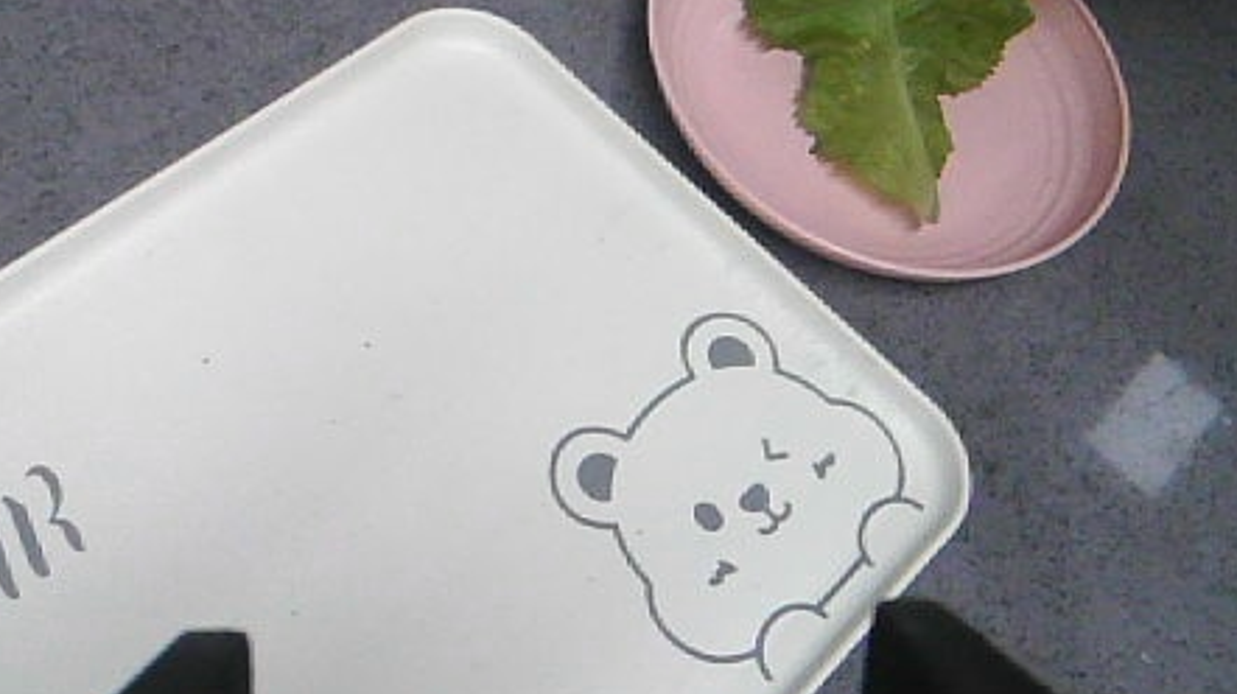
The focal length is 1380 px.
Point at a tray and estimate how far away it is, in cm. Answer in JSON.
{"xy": [418, 390], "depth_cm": 45.6}
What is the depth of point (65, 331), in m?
0.438
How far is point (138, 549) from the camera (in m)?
0.412
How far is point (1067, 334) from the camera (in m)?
0.531
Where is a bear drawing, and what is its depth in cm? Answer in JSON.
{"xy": [740, 493], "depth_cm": 46.3}
